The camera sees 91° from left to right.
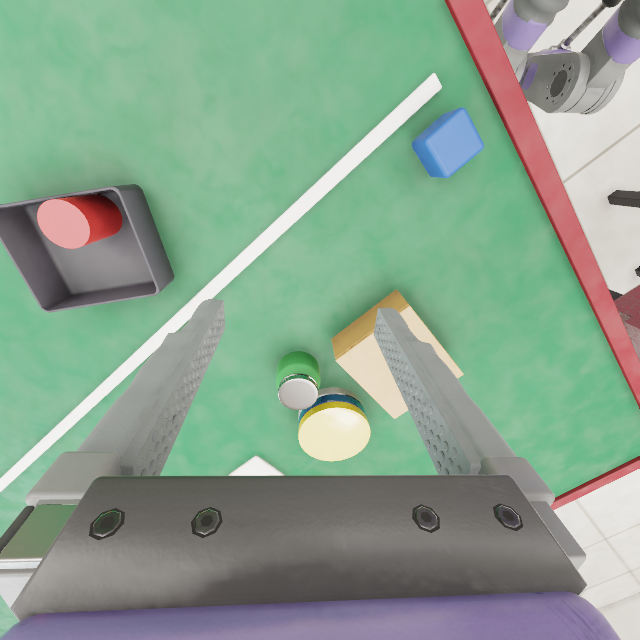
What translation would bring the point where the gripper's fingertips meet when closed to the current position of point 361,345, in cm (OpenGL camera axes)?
(5.9, -3.2, -20.6)

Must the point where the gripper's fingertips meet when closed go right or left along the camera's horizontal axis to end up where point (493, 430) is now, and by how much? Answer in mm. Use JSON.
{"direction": "right", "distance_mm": 59}

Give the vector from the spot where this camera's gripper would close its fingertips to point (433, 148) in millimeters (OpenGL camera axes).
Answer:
(117, 161, -128)

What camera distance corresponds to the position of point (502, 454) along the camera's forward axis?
82 millimetres

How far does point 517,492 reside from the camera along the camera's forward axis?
2.38 inches

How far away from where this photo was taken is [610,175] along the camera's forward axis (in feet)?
3.575

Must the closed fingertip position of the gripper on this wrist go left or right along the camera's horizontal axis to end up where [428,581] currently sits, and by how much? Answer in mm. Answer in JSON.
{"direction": "right", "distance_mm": 26}

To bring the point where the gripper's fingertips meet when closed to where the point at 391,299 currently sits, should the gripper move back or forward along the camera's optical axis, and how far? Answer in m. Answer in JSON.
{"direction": "forward", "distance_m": 0.225}

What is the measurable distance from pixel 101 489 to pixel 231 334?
1.225ft

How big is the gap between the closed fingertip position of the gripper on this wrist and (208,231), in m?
0.246

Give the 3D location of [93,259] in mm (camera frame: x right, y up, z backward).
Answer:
(-262, 70, -362)

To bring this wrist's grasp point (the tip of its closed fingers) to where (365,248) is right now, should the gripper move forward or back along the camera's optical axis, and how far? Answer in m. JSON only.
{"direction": "forward", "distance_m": 0.211}

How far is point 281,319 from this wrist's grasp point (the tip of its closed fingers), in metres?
0.249

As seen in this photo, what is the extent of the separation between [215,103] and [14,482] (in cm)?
65.5

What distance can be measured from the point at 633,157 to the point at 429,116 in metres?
1.263

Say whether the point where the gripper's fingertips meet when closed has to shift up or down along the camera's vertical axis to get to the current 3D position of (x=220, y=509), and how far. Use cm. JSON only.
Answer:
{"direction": "down", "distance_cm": 3.3}

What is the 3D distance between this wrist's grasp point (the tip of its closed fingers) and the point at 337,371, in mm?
300

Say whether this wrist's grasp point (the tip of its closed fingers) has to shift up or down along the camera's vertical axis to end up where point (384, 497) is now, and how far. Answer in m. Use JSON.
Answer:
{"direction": "down", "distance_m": 0.034}

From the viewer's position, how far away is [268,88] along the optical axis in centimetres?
30.4

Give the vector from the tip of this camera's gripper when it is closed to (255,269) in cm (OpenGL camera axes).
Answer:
(-6.9, 6.1, -21.4)
